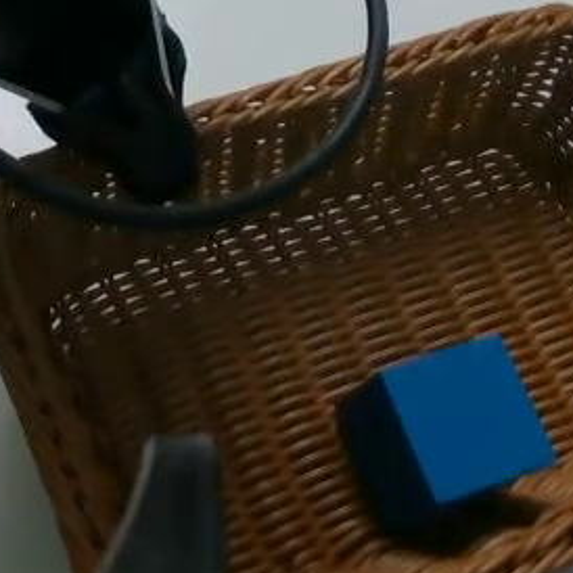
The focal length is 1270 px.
Question: Before I do anything, I need to know how wide the blue cube at (446,433) is.
Answer: 2.9 in

Question: Tell me the distance between the camera and the blue cube at (446,433).
Answer: 17.4 in

